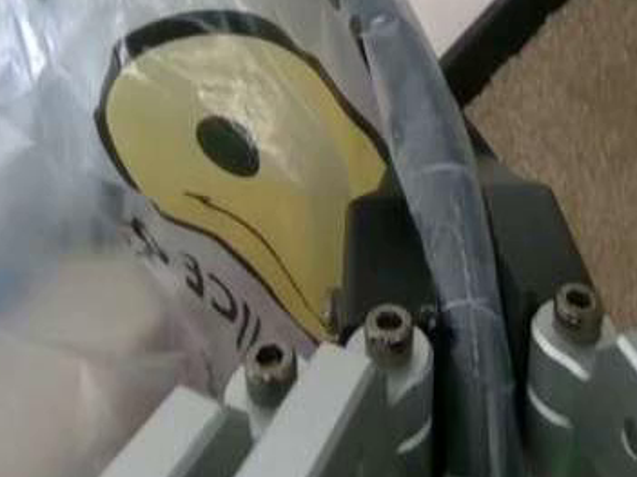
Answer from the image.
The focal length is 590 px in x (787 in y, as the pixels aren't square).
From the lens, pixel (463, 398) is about 0.099 m away.
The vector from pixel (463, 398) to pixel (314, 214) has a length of 0.072 m.
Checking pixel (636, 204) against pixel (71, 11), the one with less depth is pixel (71, 11).
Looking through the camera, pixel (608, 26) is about 0.443 m away.
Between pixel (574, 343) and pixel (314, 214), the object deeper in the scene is pixel (314, 214).
